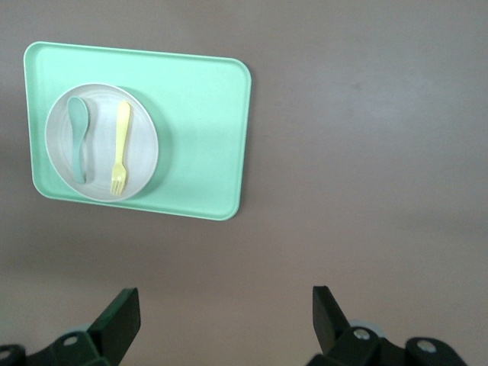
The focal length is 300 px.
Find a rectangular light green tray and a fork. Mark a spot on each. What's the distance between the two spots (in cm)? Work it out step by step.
Rectangular light green tray: pixel (194, 97), depth ~ 47.5 cm
Fork: pixel (119, 173), depth ~ 50.9 cm
Offset in the image plane ~ 18.2 cm
Depth offset = 50.9 - 47.5 = 3.4 cm
Total distance = sqrt(offset in the image plane**2 + depth offset**2) = sqrt(18.2**2 + 3.4**2) = 18.5 cm
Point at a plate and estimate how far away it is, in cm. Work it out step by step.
Pixel: (102, 98)
Edge pixels: (101, 84), (101, 200)
Size in pixels = 200 - 84 = 116 px
Real size ~ 19.9 cm
Depth = focal length * real size / size in pixels = 300 * 19.9 / 116 = 51.5 cm
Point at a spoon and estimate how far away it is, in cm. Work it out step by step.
Pixel: (77, 107)
Edge pixels: (76, 97), (83, 183)
Size in pixels = sqrt((83 - 76)**2 + (183 - 97)**2) = 86 px
Real size ~ 14.8 cm
Depth = focal length * real size / size in pixels = 300 * 14.8 / 86 = 51.6 cm
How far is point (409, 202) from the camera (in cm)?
48.2
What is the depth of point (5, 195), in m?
0.553
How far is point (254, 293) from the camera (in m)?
0.549
